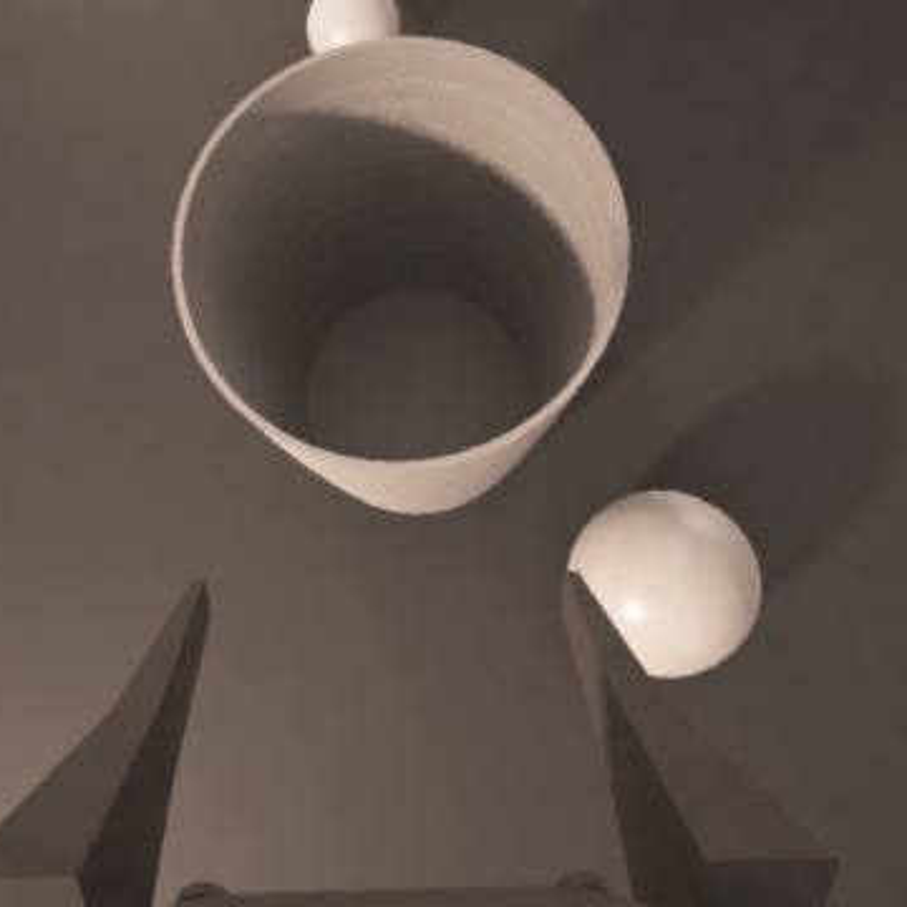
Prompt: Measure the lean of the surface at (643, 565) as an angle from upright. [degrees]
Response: 65°

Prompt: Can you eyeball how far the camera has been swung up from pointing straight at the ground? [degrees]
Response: 9°

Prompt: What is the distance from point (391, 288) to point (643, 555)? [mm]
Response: 154 mm

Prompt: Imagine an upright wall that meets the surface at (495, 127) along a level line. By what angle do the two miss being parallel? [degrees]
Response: 1°

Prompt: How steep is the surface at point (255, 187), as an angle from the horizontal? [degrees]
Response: 89°

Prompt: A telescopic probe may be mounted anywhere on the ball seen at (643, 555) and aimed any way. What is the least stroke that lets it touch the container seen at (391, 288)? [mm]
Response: 34 mm

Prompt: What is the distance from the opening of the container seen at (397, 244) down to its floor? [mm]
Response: 161 mm

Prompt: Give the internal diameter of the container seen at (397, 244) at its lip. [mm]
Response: 104 mm

